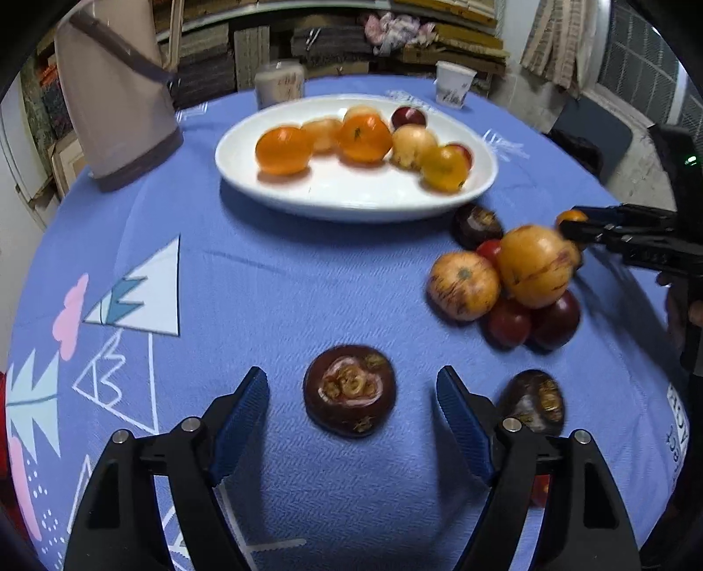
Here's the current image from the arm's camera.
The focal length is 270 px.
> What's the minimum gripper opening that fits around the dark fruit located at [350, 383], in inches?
Approx. 1.5 inches
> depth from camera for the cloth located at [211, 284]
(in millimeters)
Approx. 158 millimeters
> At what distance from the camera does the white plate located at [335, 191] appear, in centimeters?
Approx. 19.7 centimeters
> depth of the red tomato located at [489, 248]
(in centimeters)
Approx. 14.8 centimeters
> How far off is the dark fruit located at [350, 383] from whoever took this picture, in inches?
Approx. 4.3 inches
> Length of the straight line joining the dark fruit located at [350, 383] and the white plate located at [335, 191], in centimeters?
Approx. 14.8 centimeters
